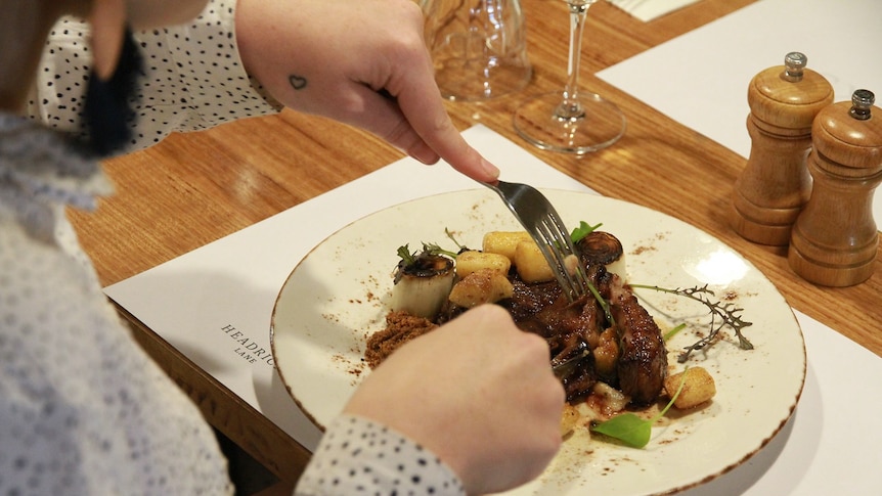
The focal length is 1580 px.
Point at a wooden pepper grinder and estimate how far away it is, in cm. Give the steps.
Pixel: (779, 150)
Edges: (758, 242), (797, 52)
Apparent span = √((797 − 758)² + (242 − 52)²) = 194 px
Physical span ≈ 11.4 cm
Depth = focal length × physical span ÷ apparent span = 1580 × 11.4 ÷ 194 = 92.8 cm
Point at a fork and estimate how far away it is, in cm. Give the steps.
Pixel: (545, 233)
Edges: (504, 181), (585, 292)
Apparent span = √((585 − 504)² + (292 − 181)²) = 137 px
Physical span ≈ 7.4 cm
Depth = focal length × physical span ÷ apparent span = 1580 × 7.4 ÷ 137 = 85.3 cm
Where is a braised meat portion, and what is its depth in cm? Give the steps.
Pixel: (571, 327)
Edges: (389, 315), (661, 335)
Apparent span = √((661 − 389)² + (335 − 315)²) = 273 px
Physical span ≈ 14.2 cm
Depth = focal length × physical span ÷ apparent span = 1580 × 14.2 ÷ 273 = 82.2 cm
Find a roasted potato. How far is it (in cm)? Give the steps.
Pixel: (481, 288)
Edges: (448, 297), (511, 282)
Apparent span = √((511 − 448)² + (297 − 282)²) = 65 px
Physical span ≈ 3.4 cm
Depth = focal length × physical span ÷ apparent span = 1580 × 3.4 ÷ 65 = 82.6 cm
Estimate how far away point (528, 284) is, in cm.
86.4
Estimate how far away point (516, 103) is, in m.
1.104
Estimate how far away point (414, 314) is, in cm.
86.1
